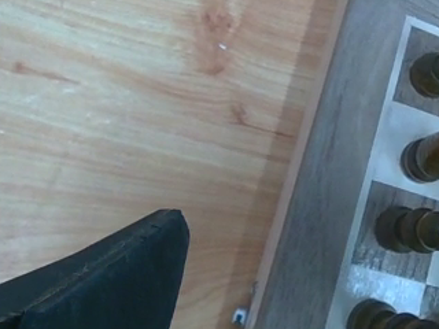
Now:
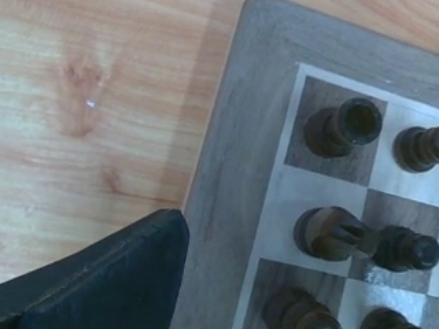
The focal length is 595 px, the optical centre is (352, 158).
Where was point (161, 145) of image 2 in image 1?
[280, 86]
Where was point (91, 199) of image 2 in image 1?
[221, 128]
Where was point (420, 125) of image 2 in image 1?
out of view
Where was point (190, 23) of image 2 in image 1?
out of view
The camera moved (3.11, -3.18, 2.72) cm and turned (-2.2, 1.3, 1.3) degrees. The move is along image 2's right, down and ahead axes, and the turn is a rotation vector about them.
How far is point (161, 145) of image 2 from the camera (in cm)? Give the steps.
In image 1: (280, 86)
Lens distortion: small
Without the rotation = (280, 86) rotated by (2.2, -1.3, -1.3) degrees = (264, 64)
Disparity in x = 264 - 161 = 103 px
Pixels from centre = 264 - 352 = -88 px
Depth = (focal length · move right - pixels from centre · move ahead) / disparity = (595 · 3.11 - (-88) · 2.72) / 103 = (1850.45 - (-239.36)) / 103 = 2089.81 / 103 = 20.3 cm
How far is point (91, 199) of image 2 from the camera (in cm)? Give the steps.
In image 1: (221, 128)
Lens distortion: small
Without the rotation = (221, 128) rotated by (2.2, -1.3, -1.3) degrees = (205, 108)
Disparity in x = 205 - 91 = 114 px
Pixels from centre = 205 - 352 = -147 px
Depth = (focal length · move right - pixels from centre · move ahead) / disparity = (595 · 3.11 - (-147) · 2.72) / 114 = (1850.45 - (-399.84)) / 114 = 2250.29 / 114 = 19.7 cm
